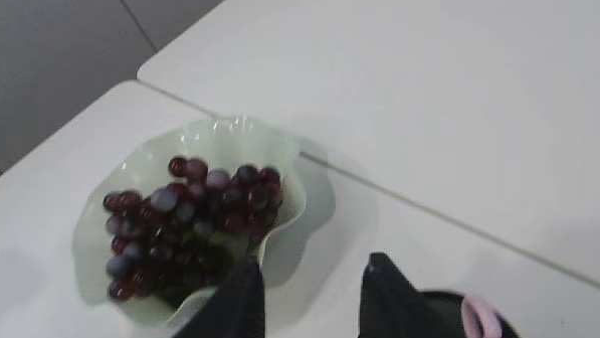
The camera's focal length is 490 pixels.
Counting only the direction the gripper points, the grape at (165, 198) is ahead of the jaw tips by 0.222 m.
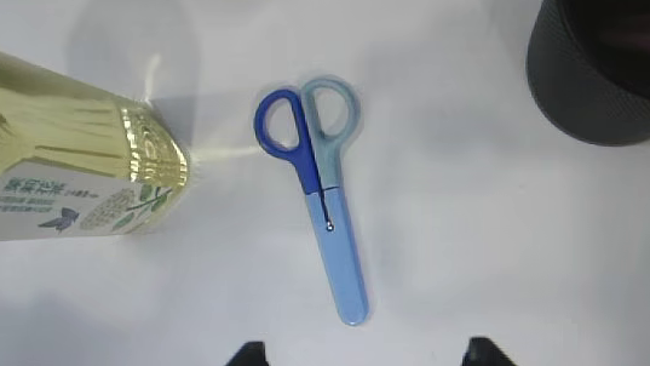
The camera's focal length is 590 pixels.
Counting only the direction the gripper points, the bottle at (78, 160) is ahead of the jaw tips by 0.114 m.
